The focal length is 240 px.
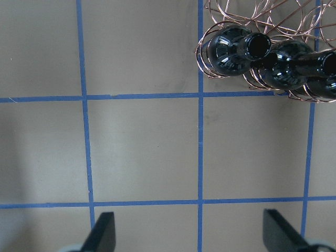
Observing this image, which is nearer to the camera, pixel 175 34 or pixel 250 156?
pixel 175 34

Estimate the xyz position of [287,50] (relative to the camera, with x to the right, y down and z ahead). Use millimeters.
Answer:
(166, -106, 341)

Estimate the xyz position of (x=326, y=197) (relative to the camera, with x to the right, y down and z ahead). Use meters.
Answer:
(0.357, 0.161, 0.549)

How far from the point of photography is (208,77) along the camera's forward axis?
506 mm

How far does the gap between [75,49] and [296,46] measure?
15.86 inches

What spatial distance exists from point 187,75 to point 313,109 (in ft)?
0.91

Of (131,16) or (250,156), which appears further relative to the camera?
(250,156)

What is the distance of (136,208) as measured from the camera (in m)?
0.55

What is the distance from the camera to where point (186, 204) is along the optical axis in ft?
1.80

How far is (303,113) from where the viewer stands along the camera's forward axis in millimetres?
519

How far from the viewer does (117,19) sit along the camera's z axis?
0.49m

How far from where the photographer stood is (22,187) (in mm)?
543

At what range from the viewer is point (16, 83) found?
0.51 metres

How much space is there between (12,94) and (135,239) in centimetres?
41.5

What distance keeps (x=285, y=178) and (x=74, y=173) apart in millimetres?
467

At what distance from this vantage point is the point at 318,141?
529 mm
